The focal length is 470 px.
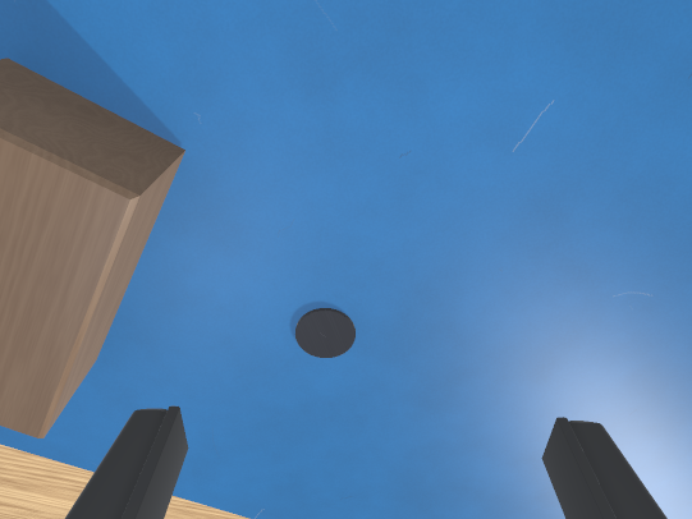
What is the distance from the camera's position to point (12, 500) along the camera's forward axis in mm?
239

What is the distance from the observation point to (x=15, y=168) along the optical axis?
11.0cm

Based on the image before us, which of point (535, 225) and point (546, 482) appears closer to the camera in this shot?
point (535, 225)

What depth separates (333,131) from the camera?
5.81 inches

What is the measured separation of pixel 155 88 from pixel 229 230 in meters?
0.050

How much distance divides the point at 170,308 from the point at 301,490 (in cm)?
11.9

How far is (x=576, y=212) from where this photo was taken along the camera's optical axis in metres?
0.162

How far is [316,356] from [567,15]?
0.468 feet

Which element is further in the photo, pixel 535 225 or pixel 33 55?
pixel 535 225

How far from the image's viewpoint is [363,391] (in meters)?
0.203

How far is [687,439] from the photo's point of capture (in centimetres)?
21.8

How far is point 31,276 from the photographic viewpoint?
0.125 meters

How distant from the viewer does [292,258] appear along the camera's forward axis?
170 millimetres

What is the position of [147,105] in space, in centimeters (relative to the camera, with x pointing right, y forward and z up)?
(-6.1, 14.3, 4.7)

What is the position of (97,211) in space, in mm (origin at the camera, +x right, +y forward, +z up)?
(-61, 116, 12)

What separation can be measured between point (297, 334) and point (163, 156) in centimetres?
8.3
